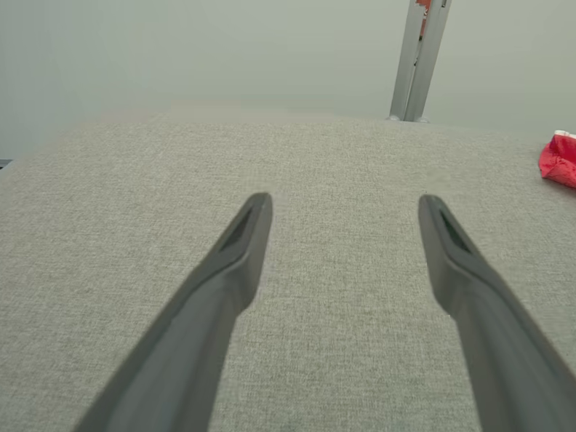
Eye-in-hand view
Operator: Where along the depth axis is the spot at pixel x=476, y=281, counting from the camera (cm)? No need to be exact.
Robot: It's 7 cm away.
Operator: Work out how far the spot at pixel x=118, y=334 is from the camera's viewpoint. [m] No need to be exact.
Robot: About 0.20 m.
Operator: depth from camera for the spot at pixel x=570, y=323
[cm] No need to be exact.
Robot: Depth: 20 cm.
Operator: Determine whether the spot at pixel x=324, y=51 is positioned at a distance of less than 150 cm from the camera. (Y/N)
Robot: Y
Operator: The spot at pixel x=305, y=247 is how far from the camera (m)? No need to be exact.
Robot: About 0.25 m.
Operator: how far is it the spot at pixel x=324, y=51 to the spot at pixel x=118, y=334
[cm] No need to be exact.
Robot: roughly 62 cm
